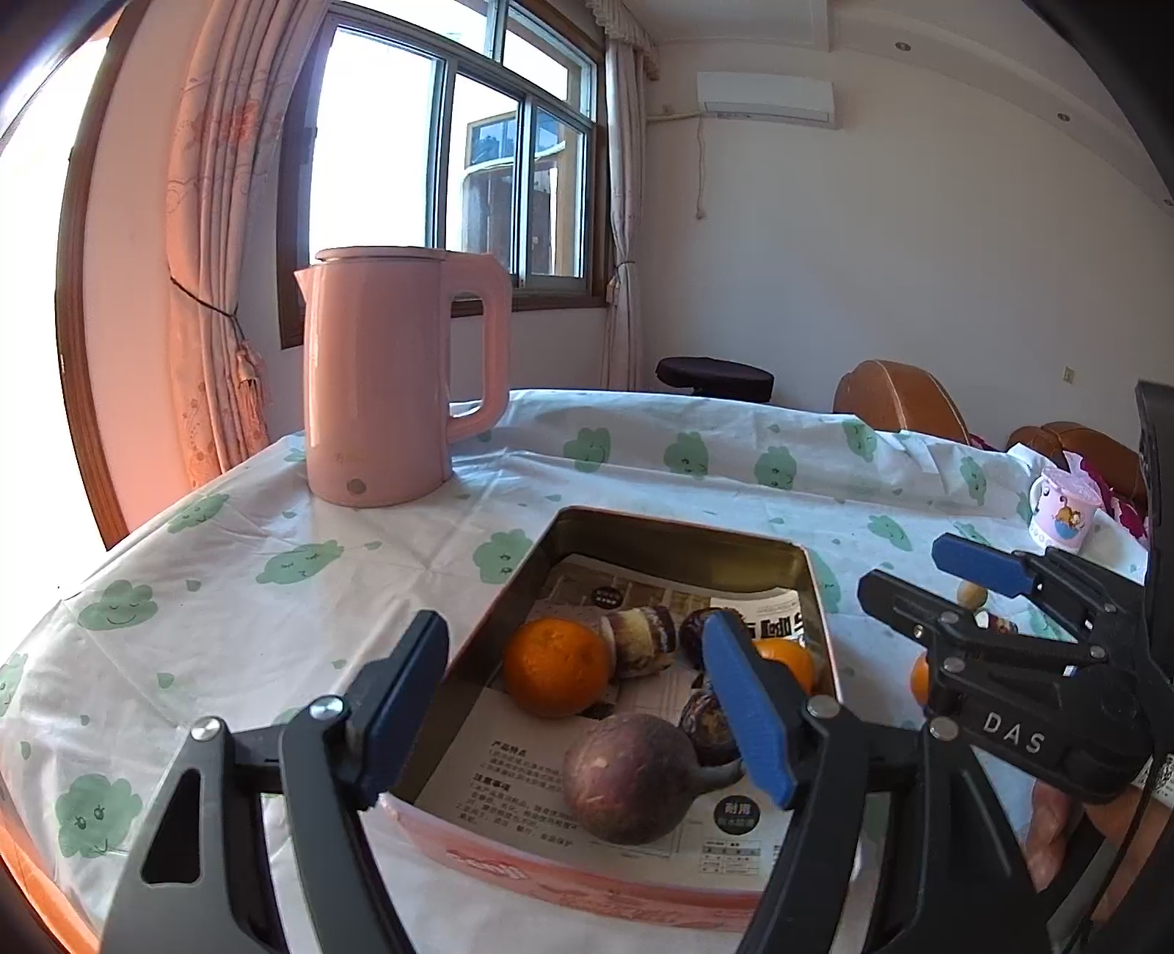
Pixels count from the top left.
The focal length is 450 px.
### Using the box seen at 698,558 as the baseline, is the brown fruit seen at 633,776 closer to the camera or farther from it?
Closer

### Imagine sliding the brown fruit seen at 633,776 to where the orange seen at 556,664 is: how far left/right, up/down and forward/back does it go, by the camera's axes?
Left: 2.4 centimeters, up: 1.5 centimeters and forward: 5.9 centimeters

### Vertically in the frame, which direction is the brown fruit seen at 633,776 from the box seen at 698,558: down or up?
Down

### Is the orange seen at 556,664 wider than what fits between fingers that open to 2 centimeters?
Yep

